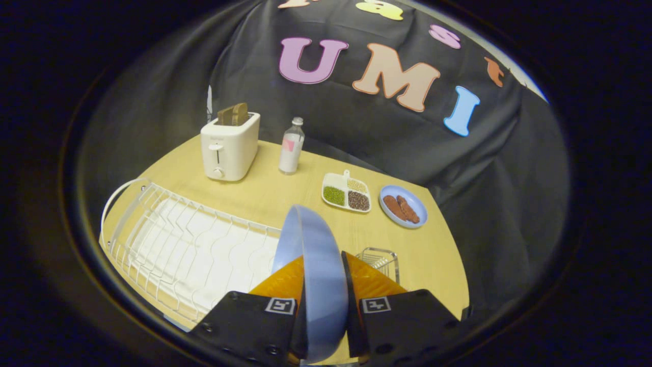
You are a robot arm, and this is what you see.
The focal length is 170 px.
depth from camera for point (418, 174)
Use millimeters. A rough figure will do.

826 millimetres.

From where this photo was taken, how far away is the small bottle? Use millimeters. A rough figure will do.

466 millimetres.

Estimate the distance that separates point (408, 181) and the white toaster located at (229, 145). Use millimeters. A rough figure will do.

872 millimetres.

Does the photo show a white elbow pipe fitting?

No.

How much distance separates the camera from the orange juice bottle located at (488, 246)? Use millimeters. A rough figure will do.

No orange juice bottle in view, so I can't say.

How much is the distance from point (445, 267) to the wooden table located at (285, 193)? Use millimeters. A rough figure will do.

582 millimetres.

